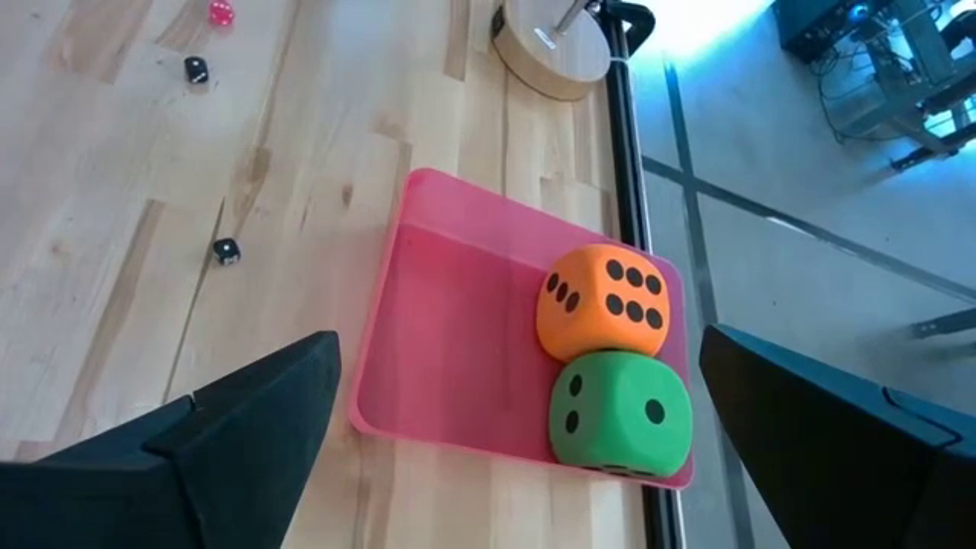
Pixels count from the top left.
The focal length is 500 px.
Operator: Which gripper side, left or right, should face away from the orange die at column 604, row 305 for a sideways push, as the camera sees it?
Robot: left
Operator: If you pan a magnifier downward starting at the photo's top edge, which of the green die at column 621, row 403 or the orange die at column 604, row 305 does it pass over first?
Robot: the orange die
